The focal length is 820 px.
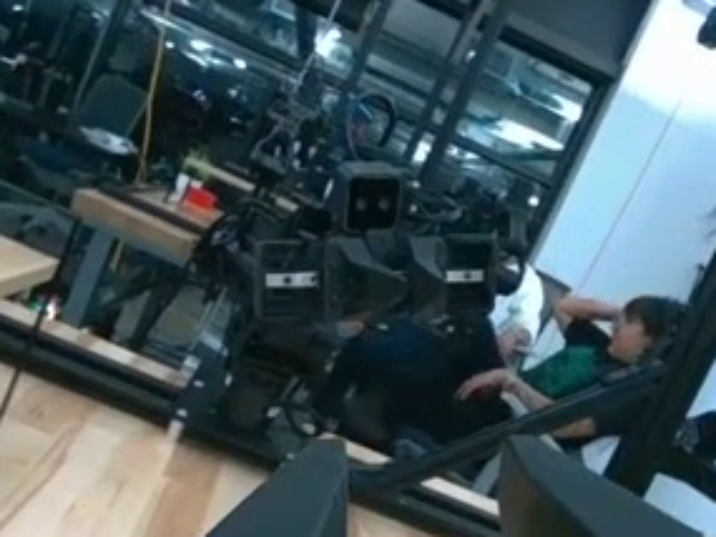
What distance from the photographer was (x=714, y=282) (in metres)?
0.744

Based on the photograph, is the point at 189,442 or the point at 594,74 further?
the point at 594,74

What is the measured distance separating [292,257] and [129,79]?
4.196 m

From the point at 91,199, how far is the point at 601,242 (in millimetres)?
3417

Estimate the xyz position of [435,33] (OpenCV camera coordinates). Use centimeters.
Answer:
(44.1, -132.1, 473.1)

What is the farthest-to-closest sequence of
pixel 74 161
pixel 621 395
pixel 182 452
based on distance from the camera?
1. pixel 74 161
2. pixel 621 395
3. pixel 182 452

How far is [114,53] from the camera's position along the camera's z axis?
4462mm

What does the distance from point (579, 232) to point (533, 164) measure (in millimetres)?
472

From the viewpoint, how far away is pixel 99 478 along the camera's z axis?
1.927 feet

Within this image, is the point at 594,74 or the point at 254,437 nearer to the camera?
the point at 254,437

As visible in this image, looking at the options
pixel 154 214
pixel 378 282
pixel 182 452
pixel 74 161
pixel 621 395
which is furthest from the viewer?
pixel 74 161

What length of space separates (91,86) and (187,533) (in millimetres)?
4269

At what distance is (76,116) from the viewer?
14.598 ft

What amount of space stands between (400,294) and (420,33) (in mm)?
4401

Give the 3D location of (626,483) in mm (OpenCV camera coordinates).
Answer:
(259, 207, 767)

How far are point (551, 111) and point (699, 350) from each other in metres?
4.221

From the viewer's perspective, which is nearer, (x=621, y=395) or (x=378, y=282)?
(x=378, y=282)

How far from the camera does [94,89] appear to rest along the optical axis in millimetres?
4460

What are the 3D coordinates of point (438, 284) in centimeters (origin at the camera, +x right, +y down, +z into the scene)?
(5.4, 1.2, 55.4)

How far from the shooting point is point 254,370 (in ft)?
2.437

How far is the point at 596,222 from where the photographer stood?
15.557ft

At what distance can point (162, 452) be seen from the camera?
2.242ft

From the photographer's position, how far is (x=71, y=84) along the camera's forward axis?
4429mm
